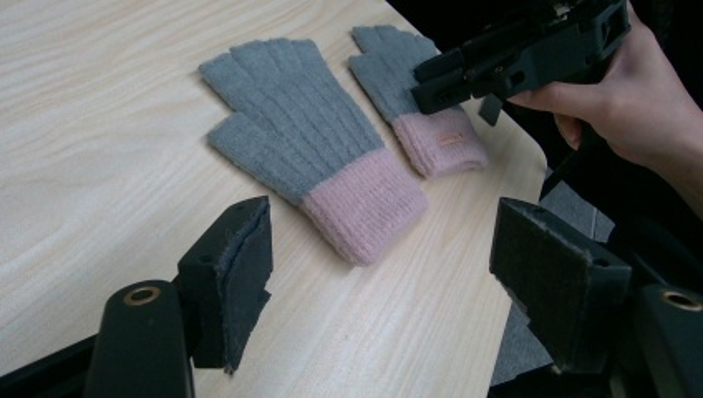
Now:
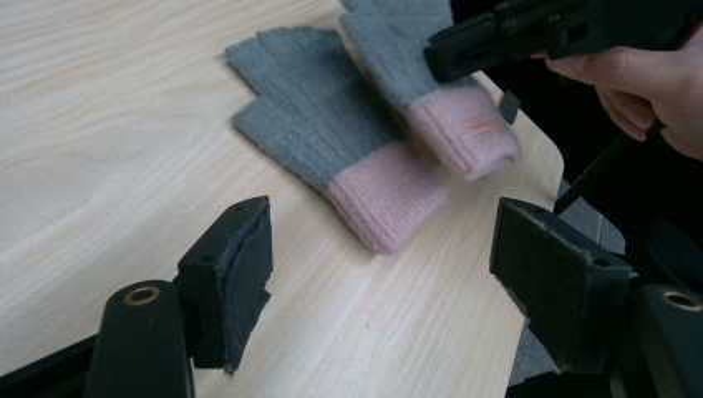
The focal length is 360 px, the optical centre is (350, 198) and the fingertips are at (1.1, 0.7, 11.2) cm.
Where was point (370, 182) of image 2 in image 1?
[347, 194]
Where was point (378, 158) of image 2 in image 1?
[355, 169]
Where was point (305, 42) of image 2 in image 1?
[281, 54]
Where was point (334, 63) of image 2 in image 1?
[310, 75]
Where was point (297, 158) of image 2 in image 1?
[272, 173]
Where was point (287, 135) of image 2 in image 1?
[262, 150]
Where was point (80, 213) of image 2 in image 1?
[53, 239]
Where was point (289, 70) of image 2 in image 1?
[264, 84]
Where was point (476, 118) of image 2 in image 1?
[446, 132]
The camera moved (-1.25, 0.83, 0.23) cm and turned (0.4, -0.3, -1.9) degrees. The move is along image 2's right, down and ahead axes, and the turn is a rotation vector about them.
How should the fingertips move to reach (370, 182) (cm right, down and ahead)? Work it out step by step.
Same point in image 1: (347, 194)
Lens distortion: small
Corrected for the turn = (347, 194) rotated by (-0.4, 0.3, 1.9) degrees = (349, 196)
Disparity in x = 349 - 370 = -21 px
Pixels from centre = 349 - 350 = -1 px
Depth = (focal length · move right - pixels from centre · move ahead) / disparity = (360 · (-1.25) - (-1) · 0.23) / (-21) = (-450 - (-0.23)) / (-21) = -449.77 / (-21) = 21.4 cm
Right of the camera = (x - centre x) · depth / focal length = (370 - 350) · 21.4 / 360 = 1.2 cm
Down from the camera = (y - centre y) · depth / focal length = (182 - 198) · 21.4 / 360 = -1.0 cm
From the fingertips = (right, down, depth) - fingertips = (1.2, -1.0, 21.4) - (1.1, 0.7, 11.2) = (0.1, -1.7, 10.2) cm
If I closed now, would that point be between the fingertips? no
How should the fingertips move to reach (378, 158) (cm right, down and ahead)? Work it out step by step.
Same point in image 1: (355, 169)
Lens distortion: small
Corrected for the turn = (355, 169) rotated by (-0.4, 0.3, 1.9) degrees = (358, 172)
Disparity in x = 358 - 378 = -20 px
Pixels from centre = 358 - 350 = 8 px
Depth = (focal length · move right - pixels from centre · move ahead) / disparity = (360 · (-1.25) - 8 · 0.23) / (-20) = (-450 - 1.84) / (-20) = -451.84 / (-20) = 22.6 cm
Right of the camera = (x - centre x) · depth / focal length = (378 - 350) · 22.6 / 360 = 1.8 cm
Down from the camera = (y - centre y) · depth / focal length = (158 - 198) · 22.6 / 360 = -2.5 cm
From the fingertips = (right, down, depth) - fingertips = (1.8, -2.5, 22.6) - (1.1, 0.7, 11.2) = (0.7, -3.2, 11.4) cm
If I closed now, would that point be between the fingertips? no
